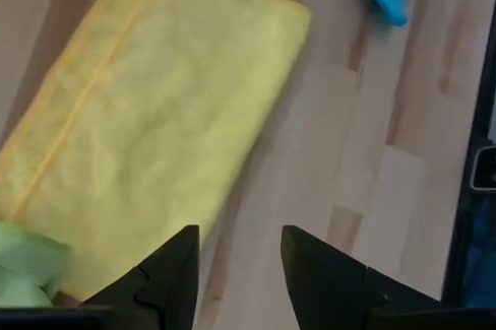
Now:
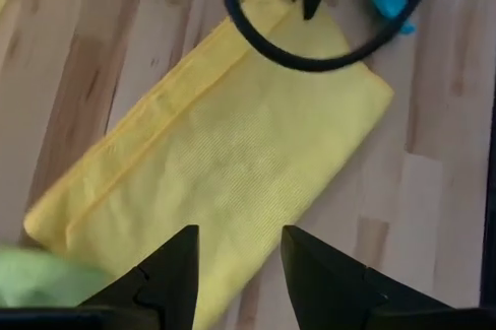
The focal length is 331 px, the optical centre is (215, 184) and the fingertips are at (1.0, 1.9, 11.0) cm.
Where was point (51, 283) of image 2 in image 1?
[1, 253]
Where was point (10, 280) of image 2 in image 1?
out of view
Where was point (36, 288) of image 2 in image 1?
out of view
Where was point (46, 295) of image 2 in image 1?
out of view
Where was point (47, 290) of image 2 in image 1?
out of view
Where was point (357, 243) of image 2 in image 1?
[329, 230]
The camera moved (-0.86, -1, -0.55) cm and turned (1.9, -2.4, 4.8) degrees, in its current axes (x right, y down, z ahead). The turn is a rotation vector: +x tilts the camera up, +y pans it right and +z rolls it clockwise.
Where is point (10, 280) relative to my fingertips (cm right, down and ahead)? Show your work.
In image 1: out of view, so can't triangulate
Depth ≈ 21.3 cm
Right of the camera ≈ -13.4 cm
Down from the camera ≈ 6.3 cm
From the fingertips = (right, down, depth) − fingertips = (-13.4, 6.3, 21.3) − (1.0, 1.9, 11.0) = (-14.4, 4.4, 10.3) cm
Would the fingertips close on that exact spot? no
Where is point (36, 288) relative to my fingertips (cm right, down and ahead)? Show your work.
In image 1: out of view, so can't triangulate
Depth ≈ 21.1 cm
Right of the camera ≈ -11.6 cm
Down from the camera ≈ 6.7 cm
From the fingertips = (right, down, depth) − fingertips = (-11.6, 6.7, 21.1) − (1.0, 1.9, 11.0) = (-12.6, 4.8, 10.1) cm
Would the fingertips close on that exact spot? no
